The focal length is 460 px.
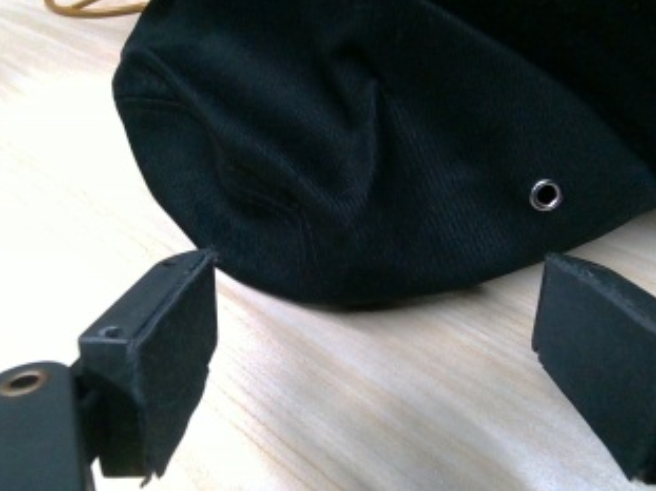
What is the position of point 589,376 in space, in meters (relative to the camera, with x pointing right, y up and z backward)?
(0.046, -0.023, -0.079)

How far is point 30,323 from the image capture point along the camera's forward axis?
16.4 cm

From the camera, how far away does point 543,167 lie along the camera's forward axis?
127 millimetres

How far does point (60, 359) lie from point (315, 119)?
115mm

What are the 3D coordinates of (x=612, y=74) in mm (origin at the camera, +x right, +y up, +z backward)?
(73, 44, -115)

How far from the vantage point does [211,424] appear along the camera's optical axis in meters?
0.132

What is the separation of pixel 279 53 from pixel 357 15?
1.30 inches

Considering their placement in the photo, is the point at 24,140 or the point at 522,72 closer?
the point at 522,72

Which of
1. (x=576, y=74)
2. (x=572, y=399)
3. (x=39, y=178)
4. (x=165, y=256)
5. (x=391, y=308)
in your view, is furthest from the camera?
(x=39, y=178)

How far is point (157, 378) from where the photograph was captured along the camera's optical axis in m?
0.069

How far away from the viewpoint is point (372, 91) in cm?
12.7

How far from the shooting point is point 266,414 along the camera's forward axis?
13.3cm

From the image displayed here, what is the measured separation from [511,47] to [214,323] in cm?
10.0

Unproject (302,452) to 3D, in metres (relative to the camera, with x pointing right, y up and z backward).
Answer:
(-0.007, -0.056, -0.124)

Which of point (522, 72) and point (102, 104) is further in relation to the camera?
point (102, 104)

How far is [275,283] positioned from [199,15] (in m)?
0.103

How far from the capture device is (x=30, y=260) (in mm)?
185

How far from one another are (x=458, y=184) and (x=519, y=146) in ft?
0.063

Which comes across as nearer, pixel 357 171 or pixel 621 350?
pixel 621 350

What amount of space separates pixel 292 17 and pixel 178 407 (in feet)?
0.382

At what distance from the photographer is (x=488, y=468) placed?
116mm

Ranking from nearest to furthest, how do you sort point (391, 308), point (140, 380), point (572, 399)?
point (140, 380) → point (572, 399) → point (391, 308)

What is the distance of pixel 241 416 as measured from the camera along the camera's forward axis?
133mm
